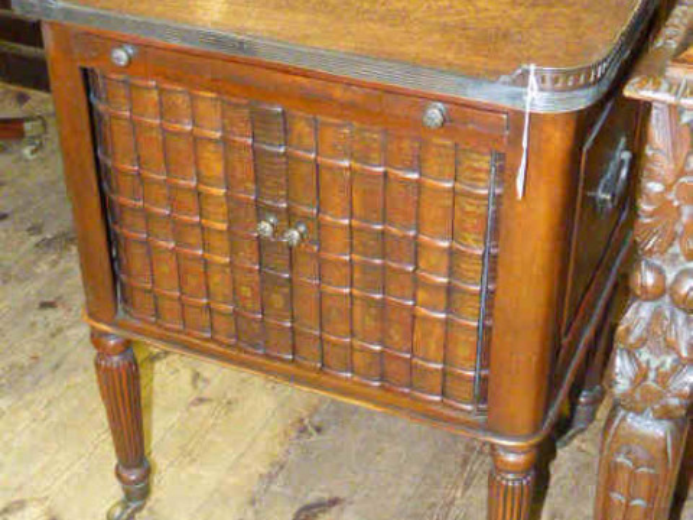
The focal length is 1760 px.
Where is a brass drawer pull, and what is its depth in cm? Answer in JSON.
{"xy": [614, 179], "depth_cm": 192.4}
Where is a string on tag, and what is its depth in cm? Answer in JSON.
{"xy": [526, 132], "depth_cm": 166.8}
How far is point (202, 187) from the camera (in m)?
1.899
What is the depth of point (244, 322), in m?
1.984
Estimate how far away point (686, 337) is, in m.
1.716
